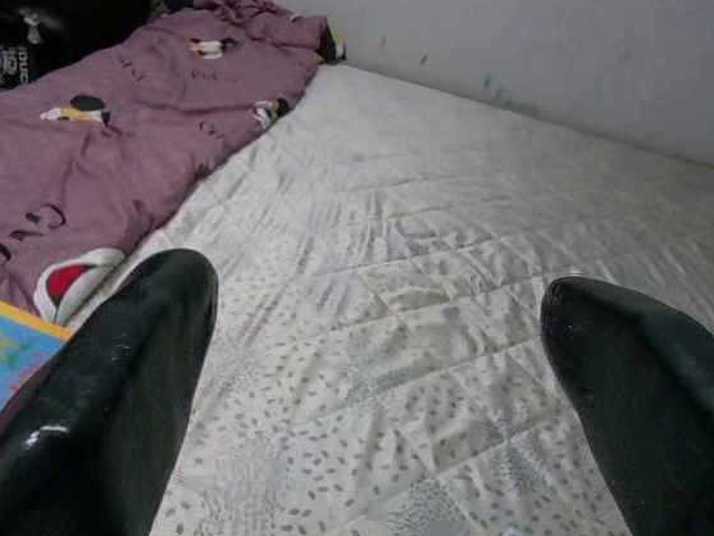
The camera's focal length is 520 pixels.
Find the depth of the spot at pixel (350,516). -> 42.6 centimeters
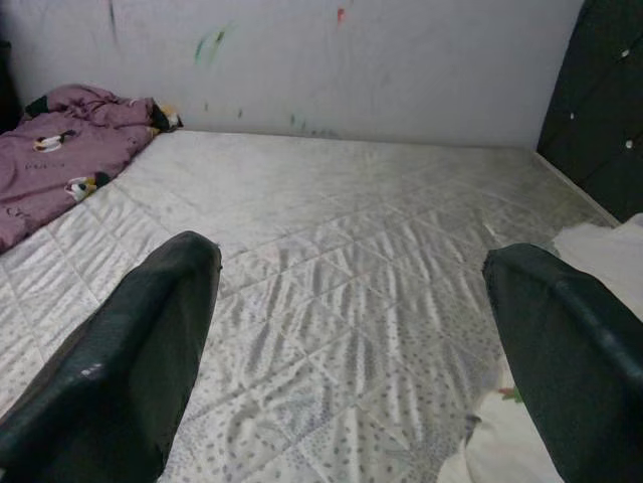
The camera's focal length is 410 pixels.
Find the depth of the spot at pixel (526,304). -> 8.3 centimeters
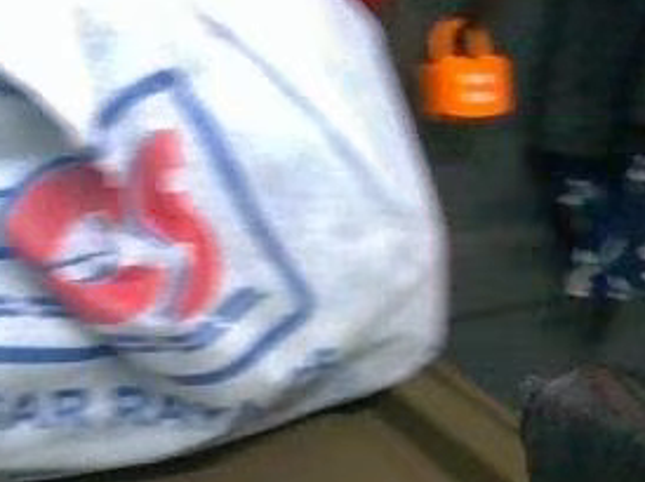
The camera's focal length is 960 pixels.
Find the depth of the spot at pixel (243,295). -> 31.4 centimeters
